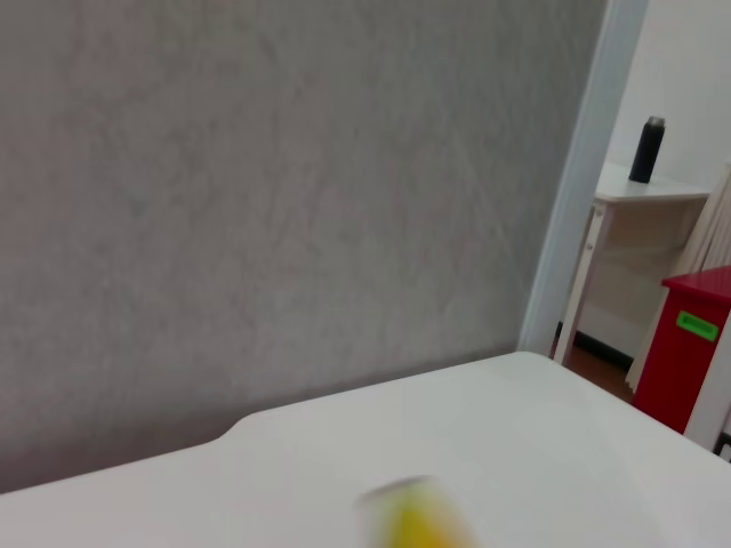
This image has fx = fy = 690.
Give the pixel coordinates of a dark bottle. (648, 150)
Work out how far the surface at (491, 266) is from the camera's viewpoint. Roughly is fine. 76 cm
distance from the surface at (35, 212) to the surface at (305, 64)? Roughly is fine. 22 cm
